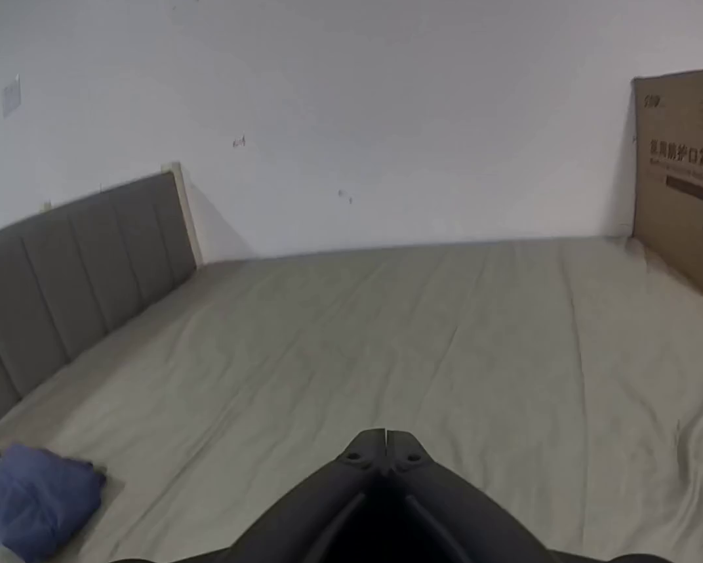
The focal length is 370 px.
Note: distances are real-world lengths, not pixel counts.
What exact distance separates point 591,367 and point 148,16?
166.5 cm

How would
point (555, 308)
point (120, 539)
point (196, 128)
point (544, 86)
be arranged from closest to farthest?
point (120, 539)
point (555, 308)
point (544, 86)
point (196, 128)

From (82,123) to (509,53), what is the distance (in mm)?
1650

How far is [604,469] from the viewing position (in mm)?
312

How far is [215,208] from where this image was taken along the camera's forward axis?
49.64 inches

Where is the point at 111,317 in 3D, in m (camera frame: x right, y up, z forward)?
(-0.657, -0.097, 0.887)

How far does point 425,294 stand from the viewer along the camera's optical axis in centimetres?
79.4

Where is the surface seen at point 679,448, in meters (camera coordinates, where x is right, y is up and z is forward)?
(0.381, -0.200, 0.293)

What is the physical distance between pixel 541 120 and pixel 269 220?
3.005ft

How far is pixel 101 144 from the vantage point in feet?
4.16

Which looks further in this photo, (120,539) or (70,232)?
(70,232)

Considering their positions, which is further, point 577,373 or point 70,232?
point 70,232

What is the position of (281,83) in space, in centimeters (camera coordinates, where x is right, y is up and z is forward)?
(-22.5, 61.0, 104.1)

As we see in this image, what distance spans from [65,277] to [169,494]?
66.0 cm

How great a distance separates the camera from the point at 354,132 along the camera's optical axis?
1.06 metres

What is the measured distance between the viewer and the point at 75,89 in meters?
1.20

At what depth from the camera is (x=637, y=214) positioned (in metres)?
0.91

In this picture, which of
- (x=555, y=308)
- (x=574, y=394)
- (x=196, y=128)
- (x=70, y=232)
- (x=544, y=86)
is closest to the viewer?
(x=574, y=394)

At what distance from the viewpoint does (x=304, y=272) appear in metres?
1.04

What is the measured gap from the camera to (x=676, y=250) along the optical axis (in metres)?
0.70

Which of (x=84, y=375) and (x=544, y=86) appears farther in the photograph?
(x=544, y=86)

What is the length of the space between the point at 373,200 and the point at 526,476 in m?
0.92

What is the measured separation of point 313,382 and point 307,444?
0.13 metres
